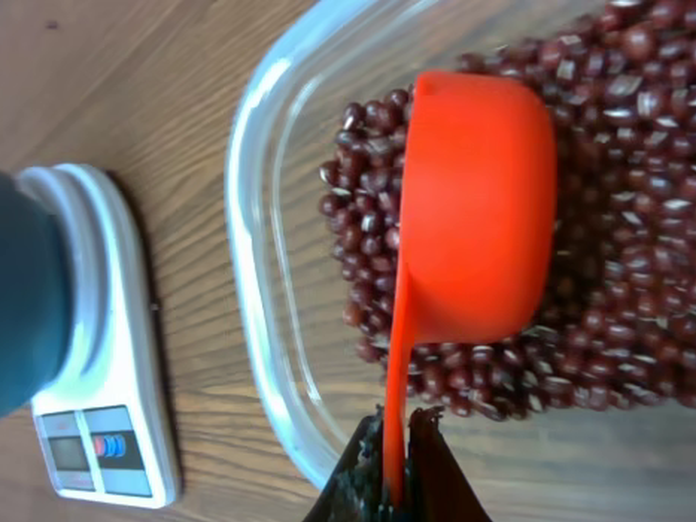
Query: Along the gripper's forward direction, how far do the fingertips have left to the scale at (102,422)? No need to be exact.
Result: Moving straight along its axis, the tool tip reaches the level of the scale at (102,422) after 15 centimetres.
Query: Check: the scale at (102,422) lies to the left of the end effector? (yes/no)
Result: Yes
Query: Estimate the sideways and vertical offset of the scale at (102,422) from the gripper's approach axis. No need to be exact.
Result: The sideways and vertical offset from the gripper's axis to the scale at (102,422) is 19 centimetres left and 14 centimetres down.
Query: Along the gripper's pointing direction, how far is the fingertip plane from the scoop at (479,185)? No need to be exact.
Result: The axial distance from the jaws to the scoop at (479,185) is 2 centimetres.
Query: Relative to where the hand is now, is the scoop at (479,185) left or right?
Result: With the gripper as reference, the scoop at (479,185) sits to the right.
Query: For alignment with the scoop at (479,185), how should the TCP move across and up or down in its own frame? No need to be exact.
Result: In the tool frame, pointing the fingers straight at the scoop at (479,185) calls for a shift of 1 centimetre to the right and 5 centimetres up.
